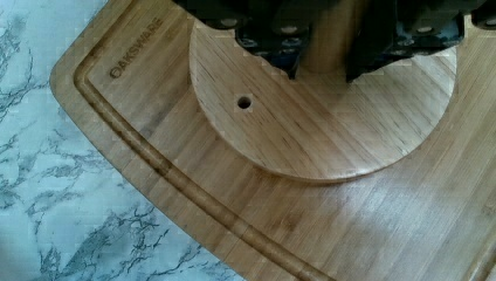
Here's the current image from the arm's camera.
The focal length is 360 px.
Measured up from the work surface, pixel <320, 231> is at 17 mm.
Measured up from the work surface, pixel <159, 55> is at 18 mm.
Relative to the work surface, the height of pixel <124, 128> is 19 mm.
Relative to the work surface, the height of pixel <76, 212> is 0 mm.
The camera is 224 mm above the work surface.
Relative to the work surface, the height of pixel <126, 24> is 18 mm.
